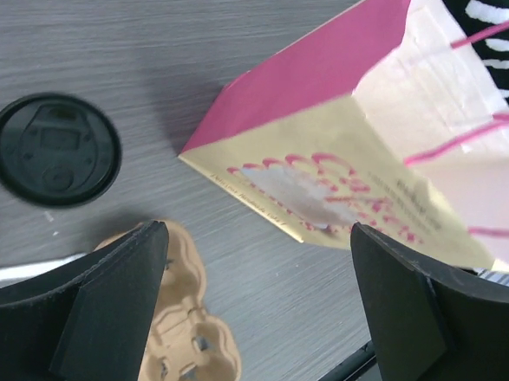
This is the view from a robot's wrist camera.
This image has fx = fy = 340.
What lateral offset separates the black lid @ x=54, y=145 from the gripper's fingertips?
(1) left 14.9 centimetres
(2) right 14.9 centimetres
(1) left 14.9 centimetres
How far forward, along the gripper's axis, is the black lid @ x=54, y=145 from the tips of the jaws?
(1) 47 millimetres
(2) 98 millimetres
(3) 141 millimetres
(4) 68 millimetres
(2) 98 millimetres
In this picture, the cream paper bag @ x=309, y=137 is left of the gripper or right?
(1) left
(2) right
(2) right
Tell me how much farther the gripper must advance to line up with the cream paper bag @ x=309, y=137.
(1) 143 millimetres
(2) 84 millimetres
(2) 84 millimetres
